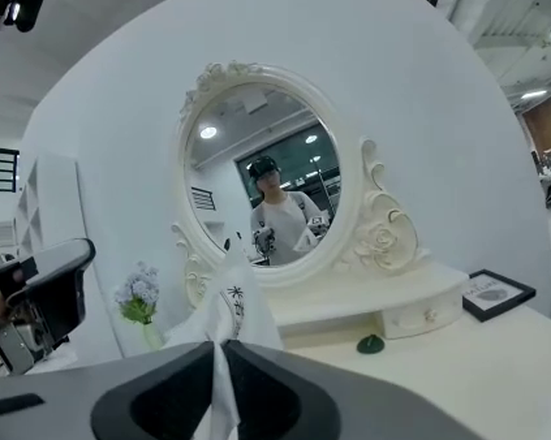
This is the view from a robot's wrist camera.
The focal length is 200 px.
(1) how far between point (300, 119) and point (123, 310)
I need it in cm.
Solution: The distance is about 77.4 cm.
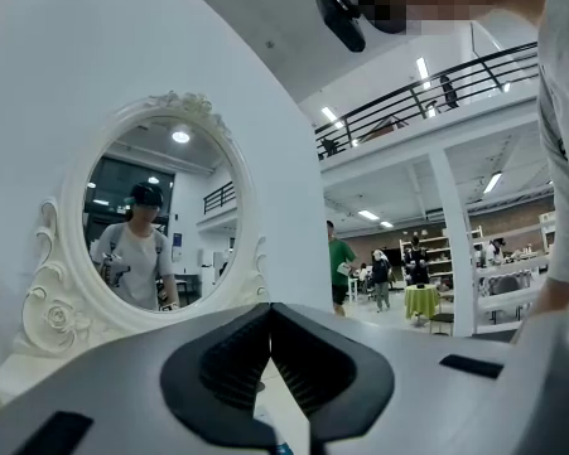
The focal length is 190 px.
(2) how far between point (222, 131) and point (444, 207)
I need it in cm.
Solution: The distance is about 278.5 cm.
